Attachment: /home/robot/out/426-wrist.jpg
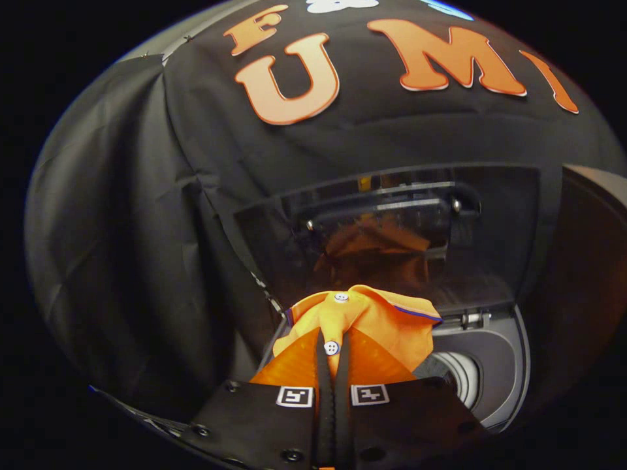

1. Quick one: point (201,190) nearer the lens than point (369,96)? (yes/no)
No
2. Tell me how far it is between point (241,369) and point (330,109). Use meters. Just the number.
1.095
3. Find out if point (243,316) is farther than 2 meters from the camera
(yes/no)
No
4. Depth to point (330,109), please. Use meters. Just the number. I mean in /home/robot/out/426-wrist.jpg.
0.468
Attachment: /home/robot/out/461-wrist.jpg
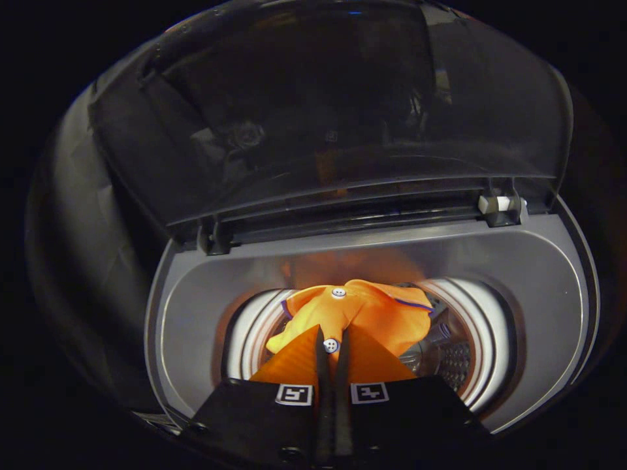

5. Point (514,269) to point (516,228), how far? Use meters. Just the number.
0.044
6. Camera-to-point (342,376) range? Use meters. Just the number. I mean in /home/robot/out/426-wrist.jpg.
0.077
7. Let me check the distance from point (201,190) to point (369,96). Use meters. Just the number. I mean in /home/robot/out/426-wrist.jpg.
0.603
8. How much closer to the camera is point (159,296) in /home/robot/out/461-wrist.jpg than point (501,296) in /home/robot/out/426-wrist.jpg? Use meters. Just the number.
0.026
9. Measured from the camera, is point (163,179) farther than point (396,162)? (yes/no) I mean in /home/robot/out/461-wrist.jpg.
Yes
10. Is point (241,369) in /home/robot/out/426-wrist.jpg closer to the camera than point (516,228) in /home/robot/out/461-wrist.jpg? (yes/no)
No
